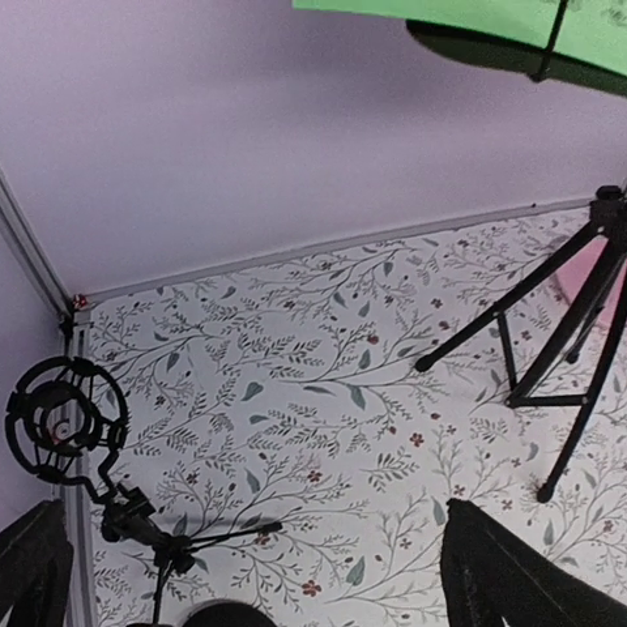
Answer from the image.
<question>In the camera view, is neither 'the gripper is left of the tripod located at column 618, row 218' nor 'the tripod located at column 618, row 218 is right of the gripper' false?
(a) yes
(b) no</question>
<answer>(a) yes</answer>
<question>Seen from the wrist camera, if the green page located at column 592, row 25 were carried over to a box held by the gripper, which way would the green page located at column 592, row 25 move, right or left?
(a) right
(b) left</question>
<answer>(b) left</answer>
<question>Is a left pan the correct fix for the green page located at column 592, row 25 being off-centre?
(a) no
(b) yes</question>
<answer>(a) no</answer>
